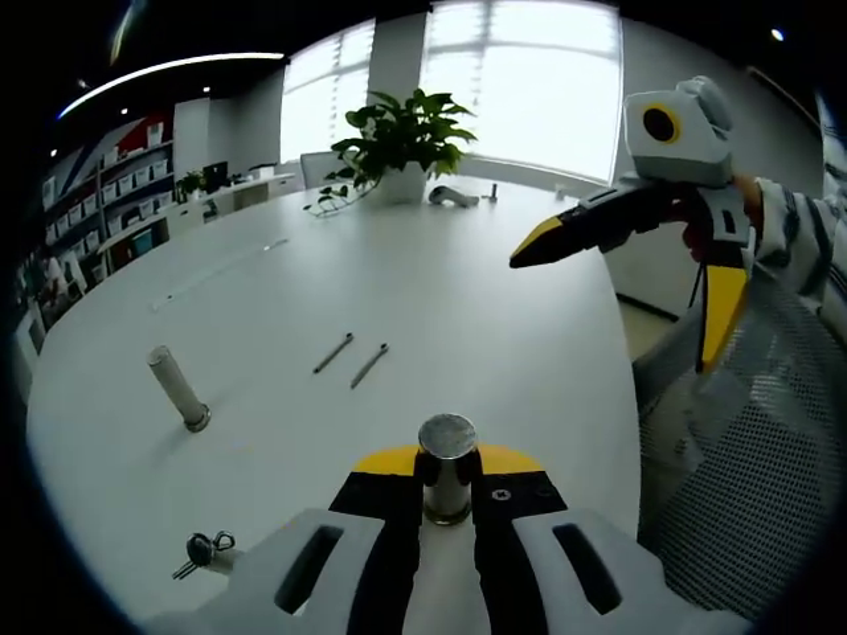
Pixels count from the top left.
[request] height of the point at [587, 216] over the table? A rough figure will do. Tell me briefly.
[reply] Its height is 126 millimeters.
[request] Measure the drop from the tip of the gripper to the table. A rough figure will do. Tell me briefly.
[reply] The drop is 40 millimeters.
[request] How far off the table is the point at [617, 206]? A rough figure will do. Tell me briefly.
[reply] It's 140 millimeters up.
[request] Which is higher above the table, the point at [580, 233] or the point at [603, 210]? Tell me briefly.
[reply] It's the point at [603, 210].
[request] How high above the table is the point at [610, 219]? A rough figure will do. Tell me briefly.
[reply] It's 129 millimeters up.
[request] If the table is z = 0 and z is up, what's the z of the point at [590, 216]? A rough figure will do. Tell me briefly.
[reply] It's 127 millimeters up.
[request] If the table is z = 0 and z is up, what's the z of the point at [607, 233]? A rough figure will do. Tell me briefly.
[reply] It's 119 millimeters up.
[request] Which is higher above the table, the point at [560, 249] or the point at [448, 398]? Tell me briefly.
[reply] It's the point at [560, 249].
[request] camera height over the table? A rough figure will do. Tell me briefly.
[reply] The camera is at 153 millimeters.
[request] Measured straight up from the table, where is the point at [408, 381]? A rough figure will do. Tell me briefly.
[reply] Its height is 0 millimeters.
